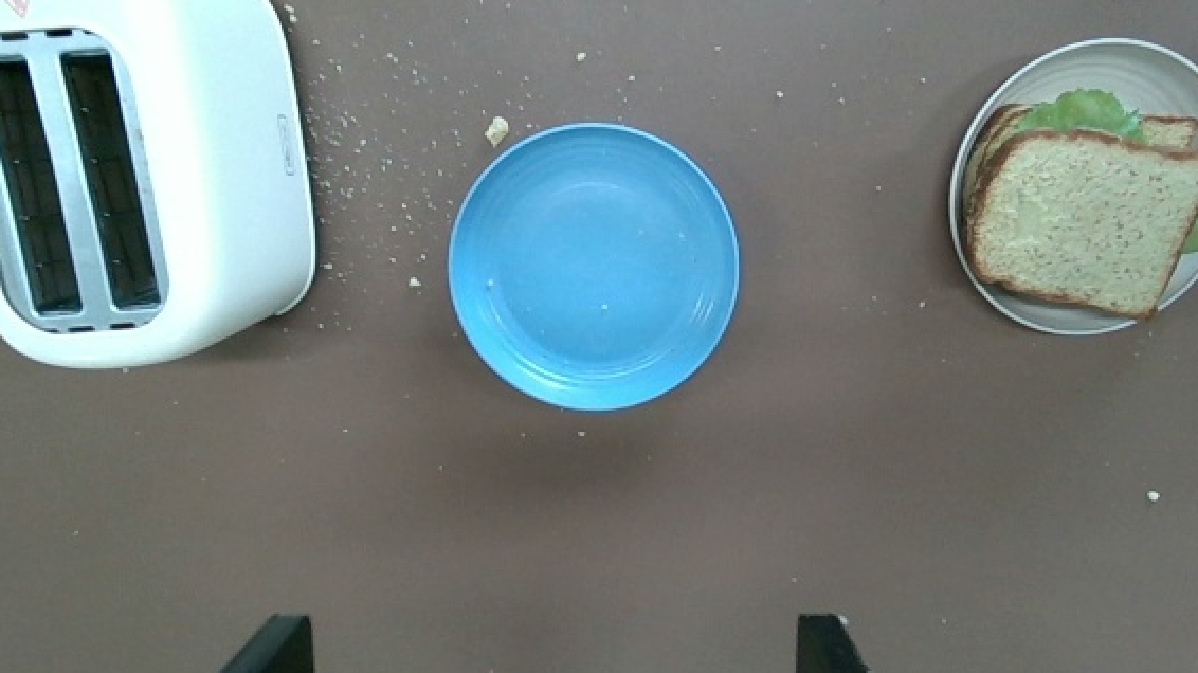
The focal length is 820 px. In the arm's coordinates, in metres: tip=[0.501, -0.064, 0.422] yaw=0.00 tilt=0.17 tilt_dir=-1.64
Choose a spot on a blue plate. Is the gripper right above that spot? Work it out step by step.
Blue plate: pixel (595, 250)
Where the gripper would land: (602, 258)
Offset right in the picture ~ -0.005 m
Offset up in the picture ~ 0.006 m
Picture right, in the arm's axes = (cos(yaw), sin(yaw)) = (cos(0.00), sin(0.00)) = (1.000, 0.000)
Picture up, in the arm's axes = (-sin(yaw), cos(yaw)) = (0.000, 1.000)
Move = offset right * picture right + offset up * picture up = -0.005 * (1.000, 0.000) + 0.006 * (0.000, 1.000) = (-0.005, 0.006) m
Goal = tip + move = (0.501, -0.064) + (-0.005, 0.006) = (0.496, -0.058) m
Distance to move = sqrt((-0.005)**2 + 0.006**2) = 0.008 m
Lined up (within 0.02 m)? 0.008 < 0.02, so yes
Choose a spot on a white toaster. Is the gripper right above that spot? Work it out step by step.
White toaster: pixel (111, 100)
Where the gripper would land: (602, 258)
Offset right in the picture ~ -0.252 m
Offset up in the picture ~ 0.112 m
Picture right, in the arm's axes = (cos(yaw), sin(yaw)) = (cos(0.00), sin(0.00)) = (1.000, 0.000)
Picture up, in the arm's axes = (-sin(yaw), cos(yaw)) = (0.000, 1.000)
Move = offset right * picture right + offset up * picture up = -0.252 * (1.000, 0.000) + 0.112 * (0.000, 1.000) = (-0.252, 0.112) m
Goal = tip + move = (0.501, -0.064) + (-0.252, 0.112) = (0.249, 0.048) m
Distance to move = sqrt((-0.252)**2 + 0.112**2) = 0.276 m
Lined up (within 0.02 m)? 0.276 >= 0.02, so no
